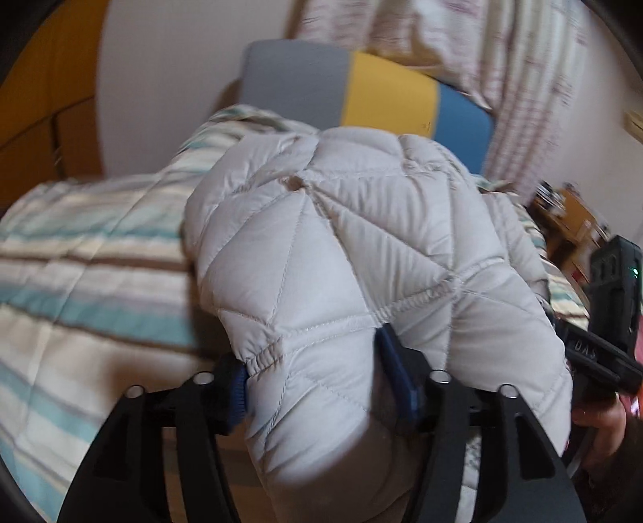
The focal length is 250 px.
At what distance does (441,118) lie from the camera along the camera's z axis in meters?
0.809

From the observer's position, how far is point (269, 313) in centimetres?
9.7

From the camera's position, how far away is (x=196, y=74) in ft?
2.539

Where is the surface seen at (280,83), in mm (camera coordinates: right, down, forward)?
(-142, -635, 668)

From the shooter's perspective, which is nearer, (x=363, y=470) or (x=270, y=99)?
(x=363, y=470)

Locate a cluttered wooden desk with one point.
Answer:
(570,213)

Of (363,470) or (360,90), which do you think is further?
(360,90)

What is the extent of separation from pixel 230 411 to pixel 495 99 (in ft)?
4.697

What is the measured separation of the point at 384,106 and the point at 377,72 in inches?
5.63

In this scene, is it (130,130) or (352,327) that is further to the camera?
(130,130)

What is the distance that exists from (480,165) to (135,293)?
1.339 m

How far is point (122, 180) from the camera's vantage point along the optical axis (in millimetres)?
297

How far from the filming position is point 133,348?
150 mm

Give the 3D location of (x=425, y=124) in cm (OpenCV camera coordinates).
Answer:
(41.4, -57.7, 81.4)

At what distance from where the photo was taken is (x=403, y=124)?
80.2cm

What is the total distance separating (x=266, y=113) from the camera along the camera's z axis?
2.263 feet

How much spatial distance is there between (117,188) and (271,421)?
41.4 centimetres

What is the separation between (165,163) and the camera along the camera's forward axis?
106.5cm
